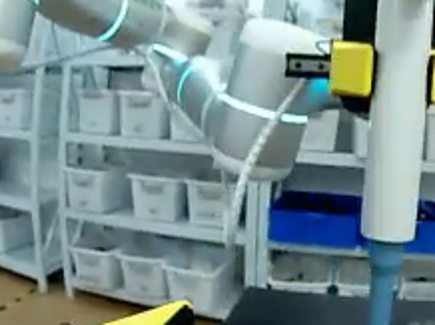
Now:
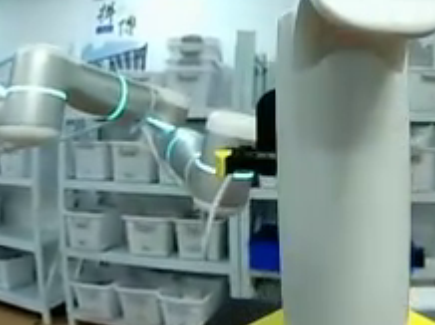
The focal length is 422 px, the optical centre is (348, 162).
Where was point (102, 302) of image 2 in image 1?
[102, 269]
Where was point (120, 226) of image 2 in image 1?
[126, 186]
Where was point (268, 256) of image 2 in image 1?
[289, 226]
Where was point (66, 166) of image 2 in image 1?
[69, 117]
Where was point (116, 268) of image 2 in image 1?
[120, 232]
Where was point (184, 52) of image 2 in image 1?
out of view
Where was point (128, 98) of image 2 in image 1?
[129, 12]
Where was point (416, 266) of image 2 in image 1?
out of view
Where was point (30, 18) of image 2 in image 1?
out of view
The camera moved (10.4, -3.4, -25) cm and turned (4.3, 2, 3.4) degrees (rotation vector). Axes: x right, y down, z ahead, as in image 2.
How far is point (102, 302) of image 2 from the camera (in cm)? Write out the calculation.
Match in image 1: (102, 269)
Lens distortion: too large to triangulate
Depth by eye ≈ 209.9 cm
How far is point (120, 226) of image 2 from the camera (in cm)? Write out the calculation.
Match in image 1: (126, 186)
Lens distortion: too large to triangulate
Depth by eye ≈ 237.3 cm
